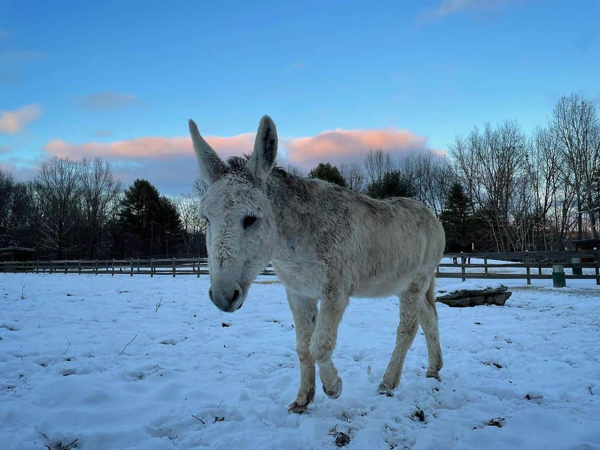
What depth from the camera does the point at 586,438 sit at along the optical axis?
2537 millimetres

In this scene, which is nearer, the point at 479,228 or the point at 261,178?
the point at 261,178

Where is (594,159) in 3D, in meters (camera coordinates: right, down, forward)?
(26.14, -5.85, 29.42)

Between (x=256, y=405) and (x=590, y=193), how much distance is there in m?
36.7

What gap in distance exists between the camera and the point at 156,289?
42.2 feet

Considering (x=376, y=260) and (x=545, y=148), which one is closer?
(x=376, y=260)

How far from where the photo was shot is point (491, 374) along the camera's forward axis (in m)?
4.16

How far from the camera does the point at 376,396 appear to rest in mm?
3451

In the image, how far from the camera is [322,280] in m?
2.82

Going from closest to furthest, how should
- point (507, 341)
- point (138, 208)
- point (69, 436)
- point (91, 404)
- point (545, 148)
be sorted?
point (69, 436), point (91, 404), point (507, 341), point (545, 148), point (138, 208)

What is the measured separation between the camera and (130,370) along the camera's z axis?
3959 millimetres

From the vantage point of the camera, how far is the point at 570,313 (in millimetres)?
8211

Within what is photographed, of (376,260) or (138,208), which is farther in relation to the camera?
(138,208)

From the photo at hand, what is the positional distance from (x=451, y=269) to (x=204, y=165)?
95.3 ft

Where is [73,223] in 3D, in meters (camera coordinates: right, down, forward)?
(-29.41, -0.18, 42.91)

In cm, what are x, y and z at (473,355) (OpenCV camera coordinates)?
(261, 196, 498)

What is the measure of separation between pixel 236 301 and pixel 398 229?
2.18 meters

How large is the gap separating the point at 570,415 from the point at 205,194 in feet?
12.2

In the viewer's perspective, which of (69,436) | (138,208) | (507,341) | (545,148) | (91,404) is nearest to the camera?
(69,436)

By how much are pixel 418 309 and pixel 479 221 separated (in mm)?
38107

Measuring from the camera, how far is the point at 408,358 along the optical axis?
15.8ft

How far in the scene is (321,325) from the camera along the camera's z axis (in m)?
2.73

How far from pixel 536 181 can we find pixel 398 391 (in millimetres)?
37505
